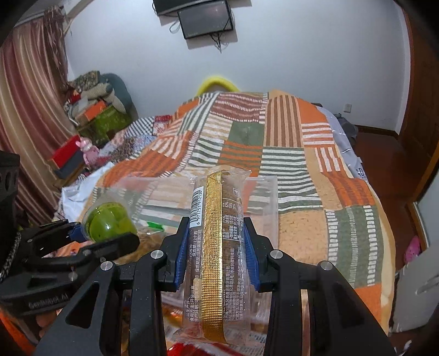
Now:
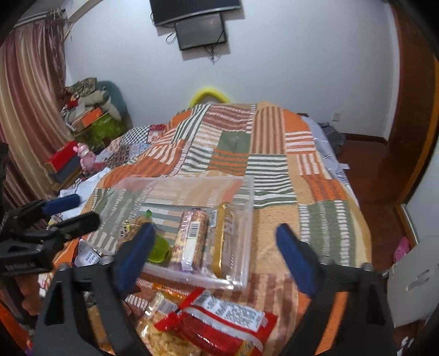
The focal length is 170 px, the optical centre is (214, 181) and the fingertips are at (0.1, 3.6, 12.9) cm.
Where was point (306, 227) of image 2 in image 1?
[335, 239]
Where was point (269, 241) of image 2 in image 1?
[293, 255]
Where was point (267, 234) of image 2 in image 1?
[291, 246]
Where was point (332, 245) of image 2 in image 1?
[361, 259]
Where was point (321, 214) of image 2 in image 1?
[350, 222]
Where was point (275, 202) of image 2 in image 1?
[298, 207]
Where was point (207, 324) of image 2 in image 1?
out of view
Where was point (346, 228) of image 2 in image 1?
[375, 238]
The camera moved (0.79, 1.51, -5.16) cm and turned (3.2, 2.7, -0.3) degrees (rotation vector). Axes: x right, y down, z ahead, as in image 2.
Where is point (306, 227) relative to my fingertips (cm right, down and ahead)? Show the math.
Same point in image 1: (335, 239)
Lens distortion: too large to triangulate
Depth by eye ≈ 22.9 cm
Right of the camera ≈ 14.2 cm
Down from the camera ≈ 7.1 cm
Offset = (right, down, depth) − fingertips = (14.2, 7.1, 22.9) − (0.1, 3.6, 12.9) = (14.1, 3.5, 10.0) cm
Between the fingers? no
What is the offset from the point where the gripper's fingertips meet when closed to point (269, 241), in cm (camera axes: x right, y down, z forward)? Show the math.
Same point in image 1: (293, 255)
Lens distortion: too large to triangulate
Depth by eye ≈ 23.8 cm
Right of the camera ≈ 8.4 cm
Down from the camera ≈ 9.1 cm
Offset = (right, down, depth) − fingertips = (8.4, 9.1, 23.8) − (0.1, 3.6, 12.9) = (8.3, 5.5, 10.9) cm
Between the fingers? no
